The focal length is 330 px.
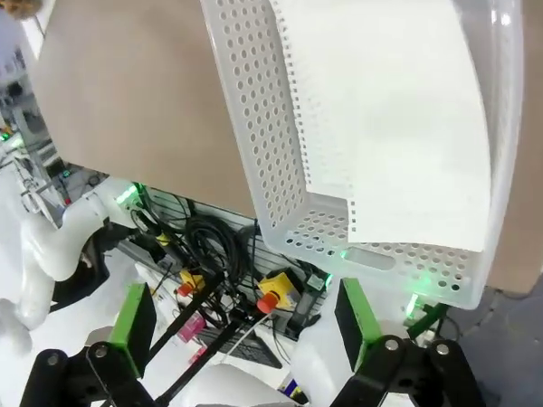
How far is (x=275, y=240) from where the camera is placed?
0.34m

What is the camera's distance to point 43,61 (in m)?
0.63

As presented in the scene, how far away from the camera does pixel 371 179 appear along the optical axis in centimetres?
29.8

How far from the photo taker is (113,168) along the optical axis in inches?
26.49

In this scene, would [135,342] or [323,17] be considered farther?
[323,17]

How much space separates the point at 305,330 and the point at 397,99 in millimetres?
339

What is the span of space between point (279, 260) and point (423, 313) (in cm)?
35.3

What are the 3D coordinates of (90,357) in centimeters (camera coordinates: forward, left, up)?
(8.2, 5.6, -4.7)

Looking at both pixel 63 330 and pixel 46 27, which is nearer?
pixel 46 27

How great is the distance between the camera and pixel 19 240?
2090mm

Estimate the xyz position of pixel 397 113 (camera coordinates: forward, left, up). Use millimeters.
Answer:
(251, -104, 75)

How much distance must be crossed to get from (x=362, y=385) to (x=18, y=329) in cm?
107.2

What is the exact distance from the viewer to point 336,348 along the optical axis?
1.277ft

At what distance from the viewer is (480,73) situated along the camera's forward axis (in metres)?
0.19

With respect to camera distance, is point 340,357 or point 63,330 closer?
point 340,357

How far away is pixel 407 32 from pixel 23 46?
1012 mm

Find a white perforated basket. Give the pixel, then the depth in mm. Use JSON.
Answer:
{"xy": [253, 148], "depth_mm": 289}

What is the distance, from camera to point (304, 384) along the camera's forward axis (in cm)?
39.8
